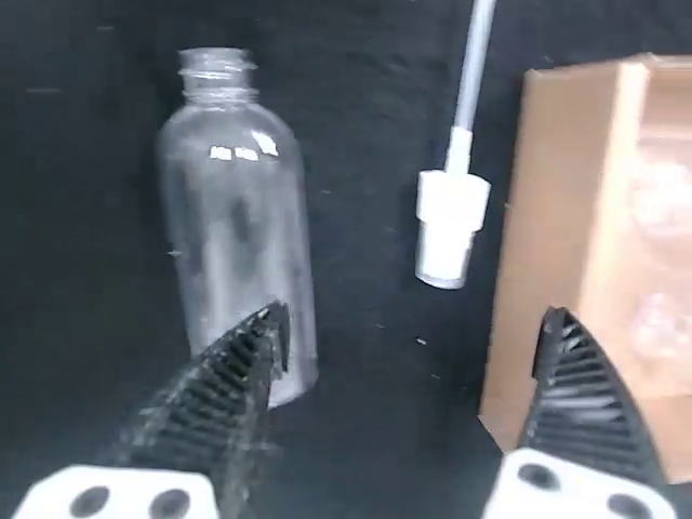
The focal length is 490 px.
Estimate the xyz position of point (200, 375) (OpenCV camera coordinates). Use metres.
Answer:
(-0.029, 0.025, 0.102)

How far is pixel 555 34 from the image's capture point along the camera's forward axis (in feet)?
0.620

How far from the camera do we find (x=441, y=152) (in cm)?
19.2

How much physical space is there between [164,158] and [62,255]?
51 mm

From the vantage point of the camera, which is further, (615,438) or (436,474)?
(436,474)

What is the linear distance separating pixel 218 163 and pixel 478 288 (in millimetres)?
123

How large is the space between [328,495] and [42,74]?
202 mm

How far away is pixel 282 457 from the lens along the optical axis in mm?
215

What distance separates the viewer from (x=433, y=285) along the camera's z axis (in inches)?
8.14

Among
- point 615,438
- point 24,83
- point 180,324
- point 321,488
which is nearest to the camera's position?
point 615,438

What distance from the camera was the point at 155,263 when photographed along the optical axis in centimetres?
18.1

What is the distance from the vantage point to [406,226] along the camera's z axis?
0.197m

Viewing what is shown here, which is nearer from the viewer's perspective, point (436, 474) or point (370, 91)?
point (370, 91)

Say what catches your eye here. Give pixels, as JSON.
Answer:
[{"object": "uncapped bottle", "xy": [238, 216]}]

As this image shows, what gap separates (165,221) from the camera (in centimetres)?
17.7

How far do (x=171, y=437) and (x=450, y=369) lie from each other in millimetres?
156

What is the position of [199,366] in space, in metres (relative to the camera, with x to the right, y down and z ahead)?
(-0.030, 0.024, 0.104)

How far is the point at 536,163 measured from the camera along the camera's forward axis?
0.187 meters
